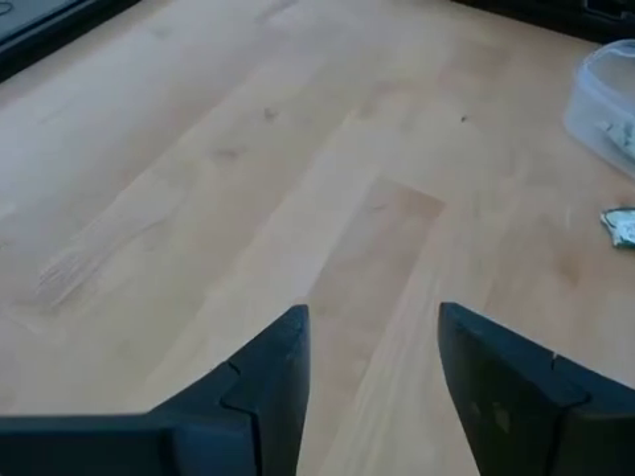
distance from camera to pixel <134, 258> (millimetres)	255
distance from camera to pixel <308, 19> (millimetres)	430
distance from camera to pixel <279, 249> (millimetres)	262
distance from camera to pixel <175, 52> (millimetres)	384
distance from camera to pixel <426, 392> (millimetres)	213
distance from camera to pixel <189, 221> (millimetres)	272
